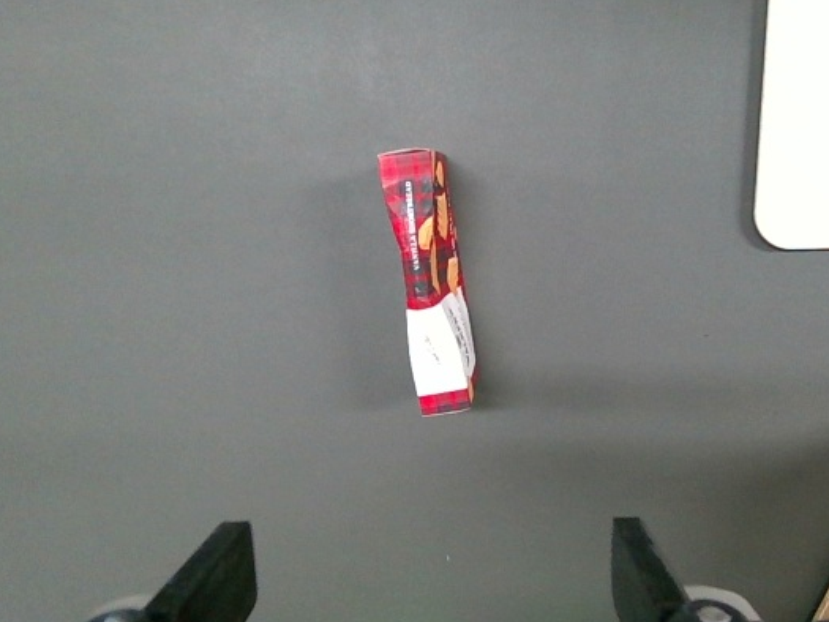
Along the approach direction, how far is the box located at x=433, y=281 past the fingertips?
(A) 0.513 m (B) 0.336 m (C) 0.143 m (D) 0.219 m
B
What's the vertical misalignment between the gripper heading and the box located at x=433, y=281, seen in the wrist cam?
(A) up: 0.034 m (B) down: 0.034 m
A
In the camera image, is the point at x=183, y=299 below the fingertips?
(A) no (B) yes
A
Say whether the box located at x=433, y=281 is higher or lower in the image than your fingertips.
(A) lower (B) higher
B
